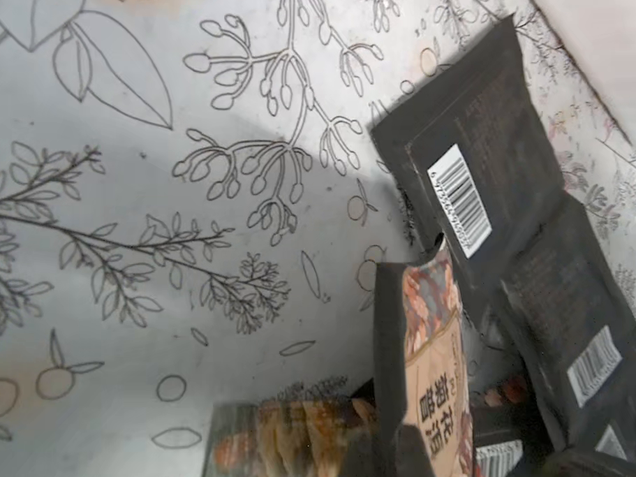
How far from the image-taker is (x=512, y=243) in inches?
7.02

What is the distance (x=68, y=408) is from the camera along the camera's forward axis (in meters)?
0.103

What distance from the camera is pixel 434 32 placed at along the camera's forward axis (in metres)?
0.152

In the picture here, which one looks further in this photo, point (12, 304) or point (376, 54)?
point (376, 54)

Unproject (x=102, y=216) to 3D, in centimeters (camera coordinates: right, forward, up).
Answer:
(-4.3, 10.2, 0.5)

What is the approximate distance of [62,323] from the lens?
0.330 ft

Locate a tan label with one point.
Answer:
[440,342]

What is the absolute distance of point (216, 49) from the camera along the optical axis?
0.361 feet

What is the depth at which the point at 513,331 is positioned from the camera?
17.6cm

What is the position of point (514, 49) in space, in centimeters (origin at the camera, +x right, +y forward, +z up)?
(8.0, 17.5, 7.2)

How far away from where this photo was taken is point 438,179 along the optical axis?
15.4 cm

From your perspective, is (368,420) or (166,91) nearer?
(166,91)

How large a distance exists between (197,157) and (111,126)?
19 mm

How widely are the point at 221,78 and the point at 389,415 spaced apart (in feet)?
0.256

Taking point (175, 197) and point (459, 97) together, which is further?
point (459, 97)

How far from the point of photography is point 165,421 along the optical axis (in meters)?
0.116

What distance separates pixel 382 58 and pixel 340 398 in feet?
0.318

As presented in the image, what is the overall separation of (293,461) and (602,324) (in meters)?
0.150
